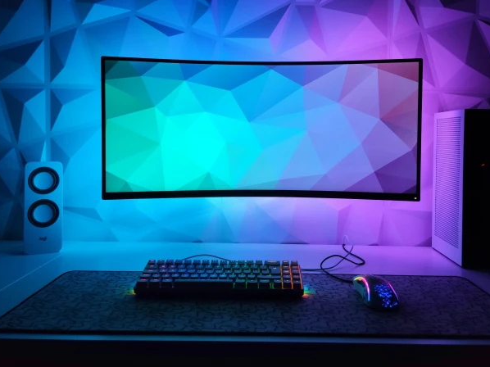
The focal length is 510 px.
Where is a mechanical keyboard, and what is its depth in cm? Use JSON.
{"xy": [220, 278], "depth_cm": 98.4}
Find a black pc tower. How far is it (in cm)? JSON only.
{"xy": [487, 188], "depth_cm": 114.9}
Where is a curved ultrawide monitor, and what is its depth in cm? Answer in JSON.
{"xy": [261, 128], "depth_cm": 124.7}
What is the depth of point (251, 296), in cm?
96.4
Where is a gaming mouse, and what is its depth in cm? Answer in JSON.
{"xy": [376, 292], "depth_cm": 93.7}
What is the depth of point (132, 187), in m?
1.222
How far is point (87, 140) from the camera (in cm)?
137.9
